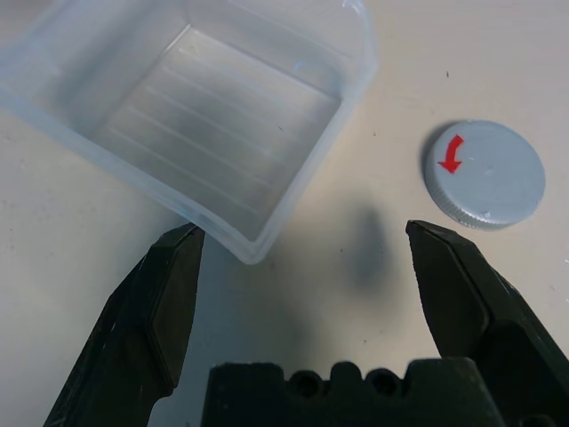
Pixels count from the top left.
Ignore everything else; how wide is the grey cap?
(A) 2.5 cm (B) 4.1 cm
(B)
